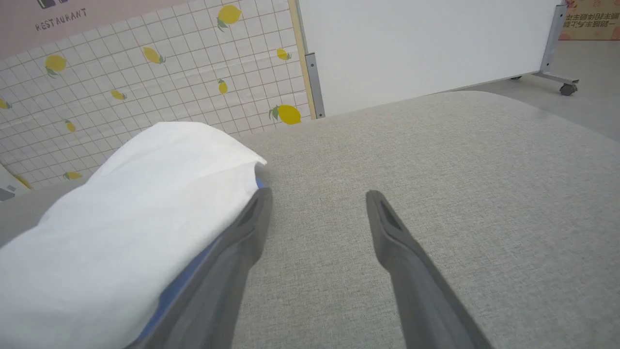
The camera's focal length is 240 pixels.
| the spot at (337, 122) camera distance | 40.4 cm |
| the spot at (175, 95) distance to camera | 84.4 cm |
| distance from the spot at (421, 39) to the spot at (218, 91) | 86.4 cm |
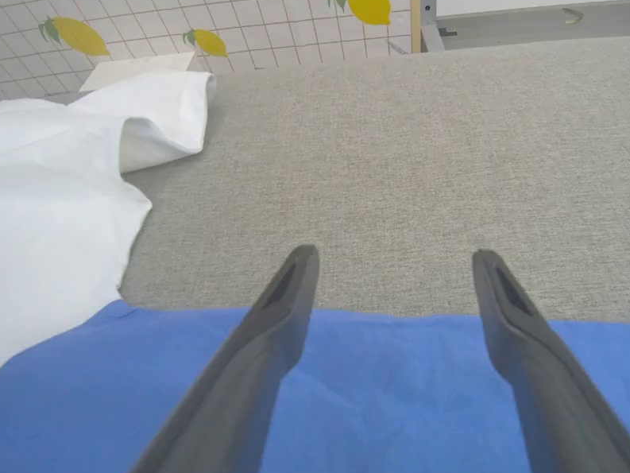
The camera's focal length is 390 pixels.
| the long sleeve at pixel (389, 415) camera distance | 15.8 cm |
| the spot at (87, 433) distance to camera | 17.5 cm |
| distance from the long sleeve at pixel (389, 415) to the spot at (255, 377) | 10.3 cm |
